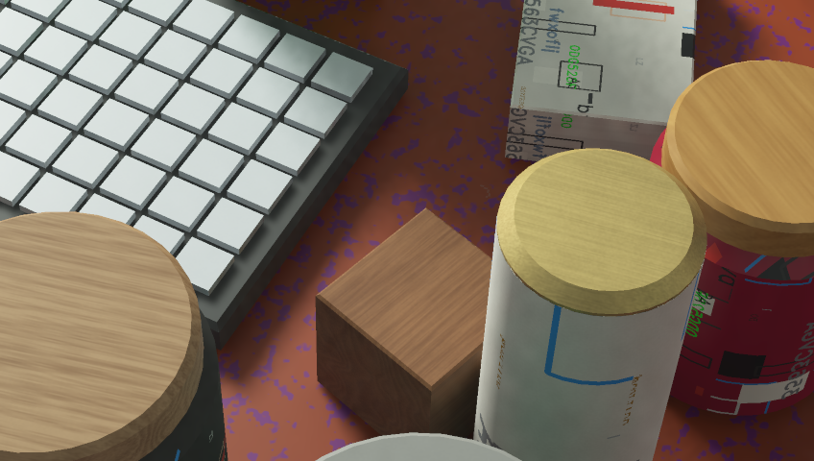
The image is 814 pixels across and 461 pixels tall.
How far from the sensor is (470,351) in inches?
21.02

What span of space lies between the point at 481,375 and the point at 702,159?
3.44 inches

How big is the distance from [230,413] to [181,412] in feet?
0.53

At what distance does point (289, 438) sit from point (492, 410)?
91 mm

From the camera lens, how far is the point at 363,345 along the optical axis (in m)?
0.54

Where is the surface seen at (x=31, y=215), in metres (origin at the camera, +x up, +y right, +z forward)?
(0.004, -0.089, 0.433)

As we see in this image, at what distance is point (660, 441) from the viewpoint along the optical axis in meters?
0.57

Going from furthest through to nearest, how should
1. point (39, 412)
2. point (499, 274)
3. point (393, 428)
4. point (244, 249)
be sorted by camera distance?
1. point (244, 249)
2. point (393, 428)
3. point (499, 274)
4. point (39, 412)

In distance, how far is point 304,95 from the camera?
0.64 meters

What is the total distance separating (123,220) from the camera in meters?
0.60

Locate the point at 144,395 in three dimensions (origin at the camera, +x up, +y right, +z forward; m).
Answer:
(-0.036, -0.058, 0.403)

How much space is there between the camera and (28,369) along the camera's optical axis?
0.41 metres

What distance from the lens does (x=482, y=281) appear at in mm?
550

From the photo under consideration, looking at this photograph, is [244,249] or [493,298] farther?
[244,249]

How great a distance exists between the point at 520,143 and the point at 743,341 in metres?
0.13

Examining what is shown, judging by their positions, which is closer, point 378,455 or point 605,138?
point 378,455

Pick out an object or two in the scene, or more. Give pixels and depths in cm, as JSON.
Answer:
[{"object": "block", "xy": [408, 331], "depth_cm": 53.8}]

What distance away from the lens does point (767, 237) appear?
50.6cm
